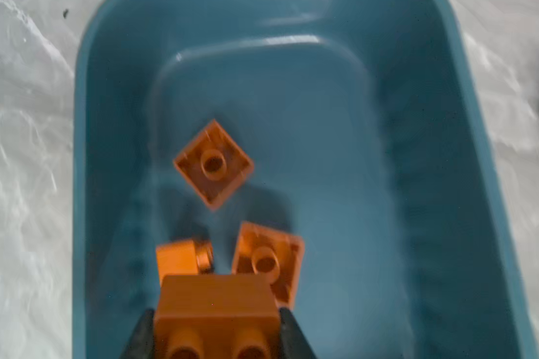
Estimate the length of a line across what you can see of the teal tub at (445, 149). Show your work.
Actual size ≈ 16.5 cm
Edges: (74, 183), (498, 183)
Size in the image = 498 − 74 = 424 px
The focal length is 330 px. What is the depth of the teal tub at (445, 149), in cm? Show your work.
Distance = focal length × actual size / size in the image = 330 × 16.5 / 424 = 12.8 cm
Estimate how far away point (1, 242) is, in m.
0.202
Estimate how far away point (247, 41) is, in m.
0.203
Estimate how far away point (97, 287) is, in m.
0.136
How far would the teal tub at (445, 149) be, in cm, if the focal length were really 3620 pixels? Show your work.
Distance = focal length × actual size / size in the image = 3620 × 16.5 / 424 = 140.9 cm
